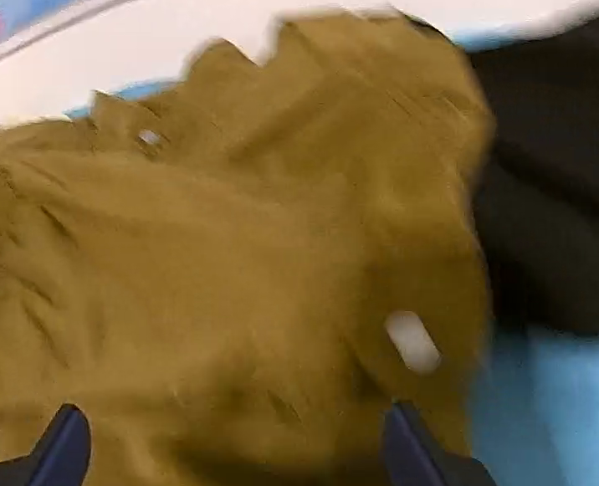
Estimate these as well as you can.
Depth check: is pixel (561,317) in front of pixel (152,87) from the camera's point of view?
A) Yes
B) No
A) Yes
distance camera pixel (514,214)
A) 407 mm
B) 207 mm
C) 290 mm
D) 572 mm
B) 207 mm
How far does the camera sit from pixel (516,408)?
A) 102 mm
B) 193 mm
B) 193 mm
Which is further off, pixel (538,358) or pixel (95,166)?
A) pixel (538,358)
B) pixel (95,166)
B) pixel (95,166)
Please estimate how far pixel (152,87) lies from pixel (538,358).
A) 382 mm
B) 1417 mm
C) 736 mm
A) 382 mm
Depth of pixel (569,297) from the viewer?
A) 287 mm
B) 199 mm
B) 199 mm
